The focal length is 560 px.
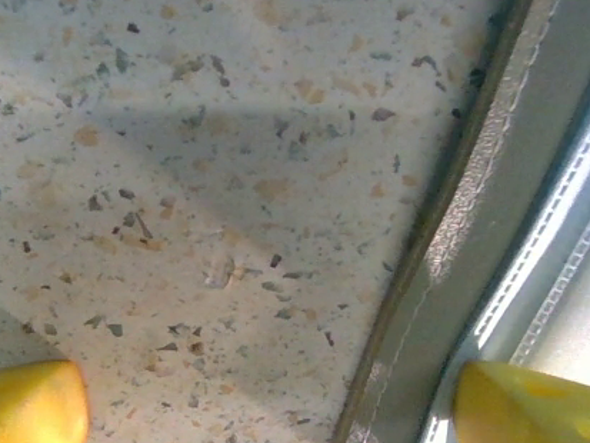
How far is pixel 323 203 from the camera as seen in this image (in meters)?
0.081

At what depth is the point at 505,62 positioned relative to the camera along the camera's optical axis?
7.3 centimetres

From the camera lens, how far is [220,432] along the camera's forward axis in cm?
9.8

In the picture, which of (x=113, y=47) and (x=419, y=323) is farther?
(x=419, y=323)

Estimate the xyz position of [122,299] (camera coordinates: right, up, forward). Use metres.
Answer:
(-0.026, -0.012, 0.084)

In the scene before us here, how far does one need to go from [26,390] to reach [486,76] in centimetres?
7.6

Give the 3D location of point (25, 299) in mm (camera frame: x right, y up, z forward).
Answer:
(-40, -12, 81)

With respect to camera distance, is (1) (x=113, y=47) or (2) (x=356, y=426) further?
(2) (x=356, y=426)

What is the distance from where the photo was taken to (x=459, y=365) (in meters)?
0.094

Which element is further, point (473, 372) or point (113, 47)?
point (473, 372)

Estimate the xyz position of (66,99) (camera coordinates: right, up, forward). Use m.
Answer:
(-0.030, 0.016, 0.069)

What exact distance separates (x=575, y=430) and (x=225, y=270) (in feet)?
0.163

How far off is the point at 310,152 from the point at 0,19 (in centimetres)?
4.3

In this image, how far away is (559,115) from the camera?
0.075m

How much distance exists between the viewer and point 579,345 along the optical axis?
0.310ft

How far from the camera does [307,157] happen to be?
0.255ft

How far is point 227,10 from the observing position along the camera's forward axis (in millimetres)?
67

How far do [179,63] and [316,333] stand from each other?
4.8 centimetres

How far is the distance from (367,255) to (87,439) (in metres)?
0.057

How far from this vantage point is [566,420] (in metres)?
0.073

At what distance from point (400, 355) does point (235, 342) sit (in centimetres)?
2.7
